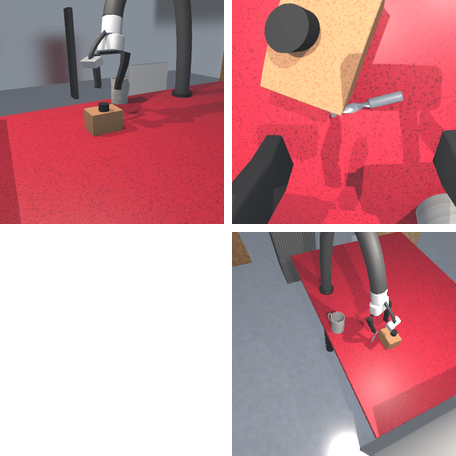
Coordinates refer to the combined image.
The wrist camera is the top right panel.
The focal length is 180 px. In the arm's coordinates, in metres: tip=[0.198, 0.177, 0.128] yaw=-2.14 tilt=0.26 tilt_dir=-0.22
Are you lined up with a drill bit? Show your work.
Drill bit: at (373, 102)
Where the gripper would land: (370, 95)
Offset right in the picture ~ 0.004 m
Offset up in the picture ~ -0.006 m
Picture right, in the arm's axes = (cos(yaw), sin(yaw)) = (cos(-2.14), sin(-2.14)) = (-0.539, -0.842)
Picture up, in the arm's axes = (-sin(yaw), cos(yaw)) = (0.842, -0.539)
Move = offset right * picture right + offset up * picture up = 0.004 * (-0.539, -0.842) + (-0.006) * (0.842, -0.539) = (-0.007, 0.000) m
Target = tip + move = (0.198, 0.177) + (-0.007, 0.000) = (0.191, 0.177) m
Length of the move = sqrt((-0.007)**2 + 0.000**2) = 0.007 m
Lined up (within 0.02 m)? 0.007 < 0.02, so yes
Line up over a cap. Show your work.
Cap: at (291, 29)
Where the gripper would land: (370, 95)
Offset right in the picture ~ -0.042 m
Offset up in the picture ~ 0.063 m
Picture right, in the arm's axes = (cos(yaw), sin(yaw)) = (cos(-2.14), sin(-2.14)) = (-0.539, -0.842)
Picture up, in the arm's axes = (-sin(yaw), cos(yaw)) = (0.842, -0.539)
Move = offset right * picture right + offset up * picture up = -0.042 * (-0.539, -0.842) + 0.063 * (0.842, -0.539) = (0.076, 0.001) m
Target = tip + move = (0.198, 0.177) + (0.076, 0.001) = (0.274, 0.178) m
Length of the move = sqrt(0.076**2 + 0.001**2) = 0.076 m
Already lined up (within 0.02 m)? 0.076 >= 0.02, so no
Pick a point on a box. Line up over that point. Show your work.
Box: at (335, 42)
Where the gripper would land: (370, 95)
Offset right in the picture ~ -0.021 m
Offset up in the picture ~ 0.054 m
Picture right, in the arm's axes = (cos(yaw), sin(yaw)) = (cos(-2.14), sin(-2.14)) = (-0.539, -0.842)
Picture up, in the arm's axes = (-sin(yaw), cos(yaw)) = (0.842, -0.539)
Move = offset right * picture right + offset up * picture up = -0.021 * (-0.539, -0.842) + 0.054 * (0.842, -0.539) = (0.057, -0.011) m
Target = tip + move = (0.198, 0.177) + (0.057, -0.011) = (0.255, 0.166) m
Length of the move = sqrt(0.057**2 + (-0.011)**2) = 0.058 m
Already lined up (within 0.02 m)? 0.058 >= 0.02, so no
